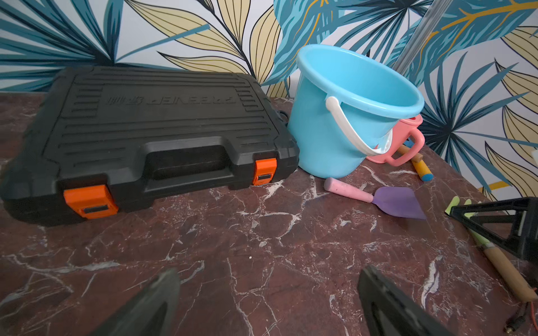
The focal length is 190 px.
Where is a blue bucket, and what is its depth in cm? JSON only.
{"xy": [354, 97], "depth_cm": 24.4}
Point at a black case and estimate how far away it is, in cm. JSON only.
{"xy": [154, 133], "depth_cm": 27.2}
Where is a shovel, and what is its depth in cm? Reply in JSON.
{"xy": [395, 200], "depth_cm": 39.4}
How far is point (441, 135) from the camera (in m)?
0.623
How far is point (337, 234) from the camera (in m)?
0.324
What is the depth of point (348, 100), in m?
0.246
